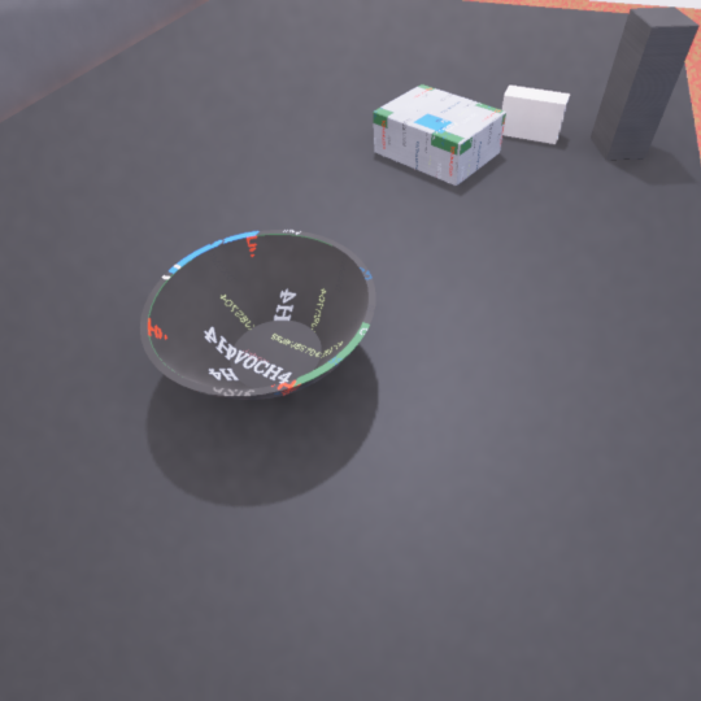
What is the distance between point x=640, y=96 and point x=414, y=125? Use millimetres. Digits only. 213
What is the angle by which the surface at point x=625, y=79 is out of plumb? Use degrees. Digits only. 0
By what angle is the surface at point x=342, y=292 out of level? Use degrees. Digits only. 55
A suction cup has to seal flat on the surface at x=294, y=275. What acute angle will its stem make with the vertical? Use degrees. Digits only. 54
